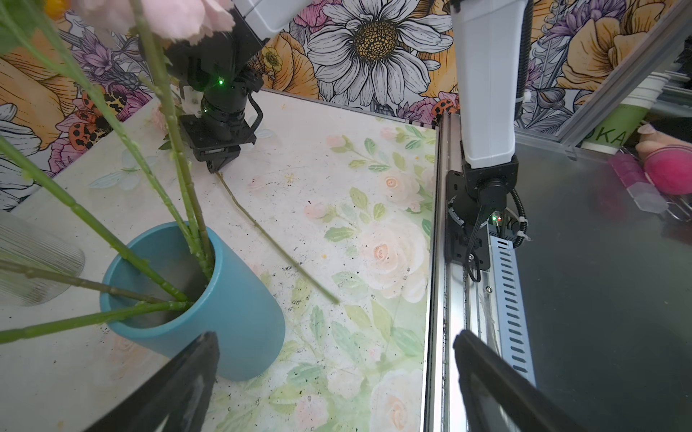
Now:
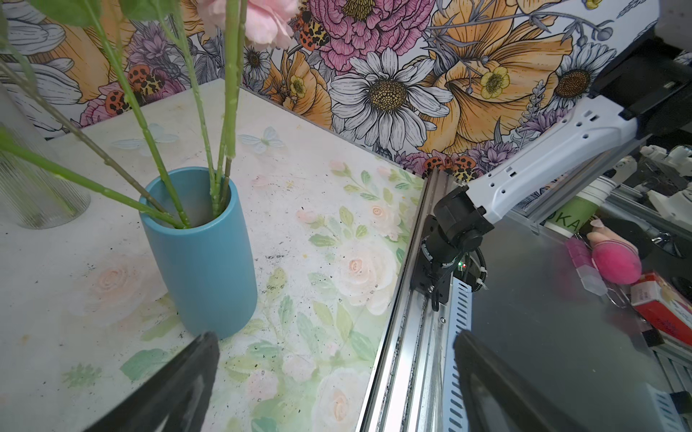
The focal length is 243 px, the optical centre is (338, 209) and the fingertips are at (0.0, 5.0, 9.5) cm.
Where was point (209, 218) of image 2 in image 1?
[202, 277]
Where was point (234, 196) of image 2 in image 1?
[218, 246]
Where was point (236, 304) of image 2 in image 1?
[265, 332]
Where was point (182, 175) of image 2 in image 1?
[148, 241]
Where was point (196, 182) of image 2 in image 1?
[168, 244]
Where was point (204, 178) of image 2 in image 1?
[177, 236]
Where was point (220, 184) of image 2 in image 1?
[199, 238]
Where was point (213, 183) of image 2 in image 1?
[190, 239]
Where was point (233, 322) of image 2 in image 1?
[266, 352]
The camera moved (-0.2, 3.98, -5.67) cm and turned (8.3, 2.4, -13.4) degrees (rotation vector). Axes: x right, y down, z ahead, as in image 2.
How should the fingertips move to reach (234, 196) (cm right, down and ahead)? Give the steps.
In image 1: (218, 246)
Lens distortion: small
Corrected for the turn = (218, 246) rotated by (-8.3, -2.4, 13.4) degrees = (192, 252)
Shift in y = 252 - 196 = 56 px
Pixels from centre = 252 - 209 = 43 px
Depth = (focal length * move down - pixels from centre * move ahead) / shift = (243 * 3.98 - 43 * (-5.67)) / 56 = (967.14 - (-243.81)) / 56 = 1210.95 / 56 = 21.6 cm
Right of the camera = (x - centre x) * depth / focal length = (234 - 338) * 21.6 / 243 = -9.2 cm
Down from the camera = (y - centre y) * depth / focal length = (196 - 209) * 21.6 / 243 = -1.2 cm
From the fingertips = (right, down, depth) - fingertips = (-9.2, -1.2, 21.6) - (0.0, 5.0, 9.5) = (-9.2, -6.2, 12.1) cm
Between the fingers? no
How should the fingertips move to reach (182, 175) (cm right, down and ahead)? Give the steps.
In image 1: (148, 241)
Lens distortion: small
Corrected for the turn = (148, 241) rotated by (-8.3, -2.4, 13.4) degrees = (121, 230)
Shift in x = 121 - 182 = -61 px
Pixels from centre = 121 - 338 = -217 px
Depth = (focal length * move right - pixels from centre * move ahead) / shift = (243 * (-0.2) - (-217) * (-5.67)) / (-61) = (-48.6 - 1230.39) / (-61) = -1278.99 / (-61) = 21.0 cm
Right of the camera: about -13.5 cm
Down from the camera: about -2.7 cm
From the fingertips = (right, down, depth) - fingertips = (-13.5, -2.7, 21.0) - (0.0, 5.0, 9.5) = (-13.5, -7.7, 11.5) cm
Between the fingers? no
